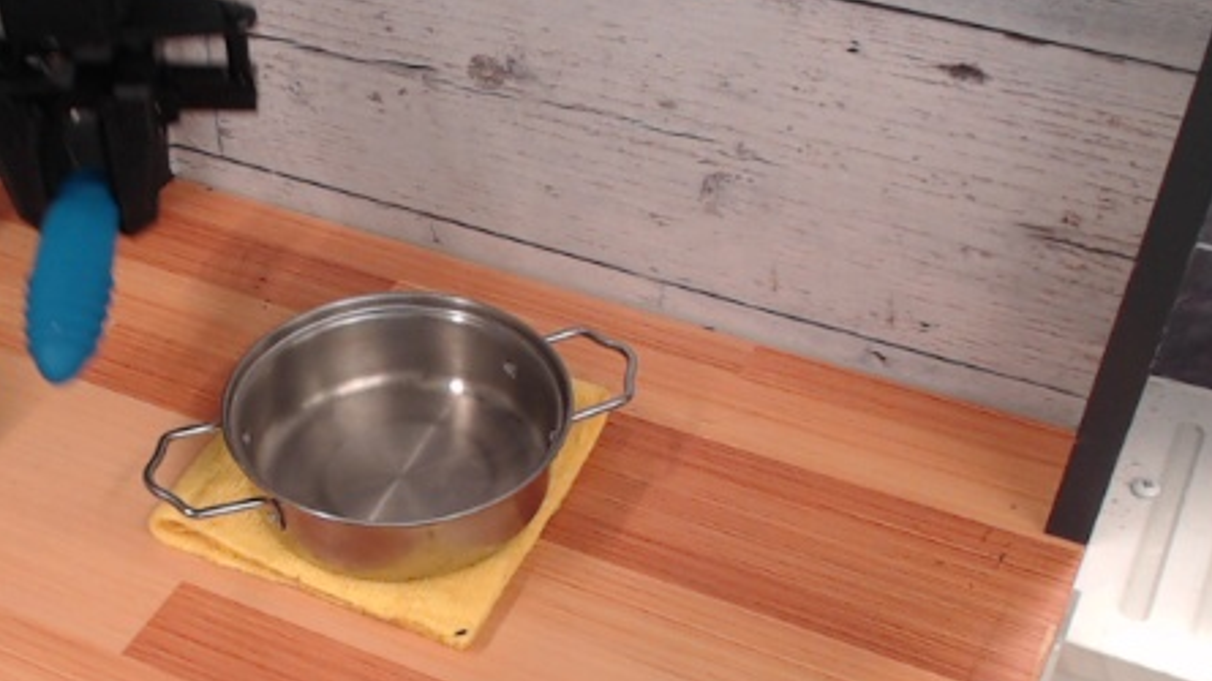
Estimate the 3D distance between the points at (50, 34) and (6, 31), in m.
0.012
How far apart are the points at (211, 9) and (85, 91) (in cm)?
4.2
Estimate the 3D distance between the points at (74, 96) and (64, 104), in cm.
0.4
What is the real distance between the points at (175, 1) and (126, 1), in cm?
1.3
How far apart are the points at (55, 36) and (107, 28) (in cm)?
1.4
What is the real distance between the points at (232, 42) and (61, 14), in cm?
4.5
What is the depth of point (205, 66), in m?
0.458
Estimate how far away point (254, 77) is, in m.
0.455
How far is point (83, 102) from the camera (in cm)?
45.8
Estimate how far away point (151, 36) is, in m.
0.436
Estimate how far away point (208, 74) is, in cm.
45.6
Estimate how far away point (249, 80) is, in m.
0.454
